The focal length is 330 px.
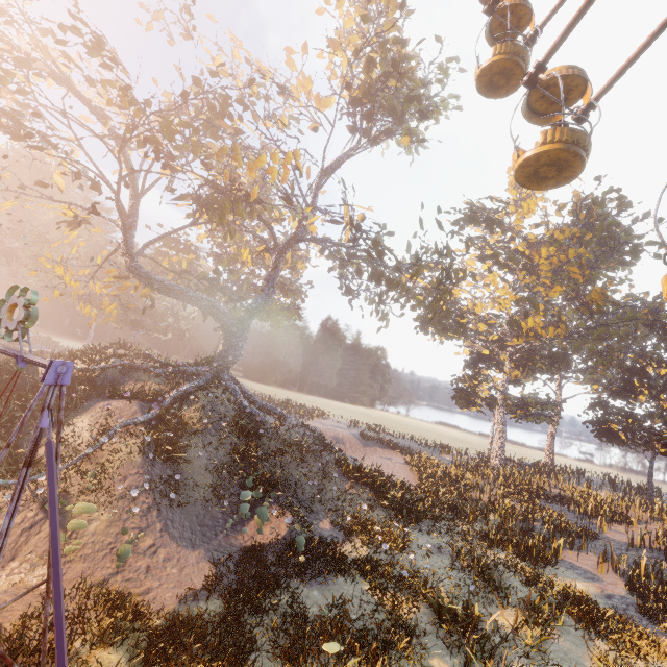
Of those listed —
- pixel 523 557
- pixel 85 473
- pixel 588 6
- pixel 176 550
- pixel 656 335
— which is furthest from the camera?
pixel 656 335

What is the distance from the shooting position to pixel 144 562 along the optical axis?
11000 millimetres

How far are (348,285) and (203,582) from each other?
25.8 metres

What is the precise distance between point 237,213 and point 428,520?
1979cm

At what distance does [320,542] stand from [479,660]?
254 inches

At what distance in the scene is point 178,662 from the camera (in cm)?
768

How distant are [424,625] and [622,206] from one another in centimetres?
3749

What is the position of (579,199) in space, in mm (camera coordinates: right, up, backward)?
(23696, 12875, -32062)

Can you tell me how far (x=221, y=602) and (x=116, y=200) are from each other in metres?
20.1

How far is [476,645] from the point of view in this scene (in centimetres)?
970

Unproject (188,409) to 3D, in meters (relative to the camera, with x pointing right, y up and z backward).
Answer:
(-7.91, -4.11, -18.14)

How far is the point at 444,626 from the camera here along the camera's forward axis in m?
9.98

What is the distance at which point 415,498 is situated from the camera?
18.6m

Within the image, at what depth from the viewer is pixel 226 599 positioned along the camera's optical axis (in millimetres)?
9984

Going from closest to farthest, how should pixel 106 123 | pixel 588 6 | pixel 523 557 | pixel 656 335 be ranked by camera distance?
pixel 588 6, pixel 523 557, pixel 106 123, pixel 656 335

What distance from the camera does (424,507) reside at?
18.6m

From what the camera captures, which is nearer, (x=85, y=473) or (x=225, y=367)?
(x=85, y=473)

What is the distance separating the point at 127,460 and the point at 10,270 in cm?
6150

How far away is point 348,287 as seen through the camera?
106 feet

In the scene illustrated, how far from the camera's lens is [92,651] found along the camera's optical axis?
7.25 m

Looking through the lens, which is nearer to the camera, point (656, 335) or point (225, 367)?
point (225, 367)

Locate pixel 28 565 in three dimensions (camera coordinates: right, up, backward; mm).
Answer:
(-8941, -6801, -9781)

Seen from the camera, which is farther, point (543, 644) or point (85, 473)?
point (85, 473)
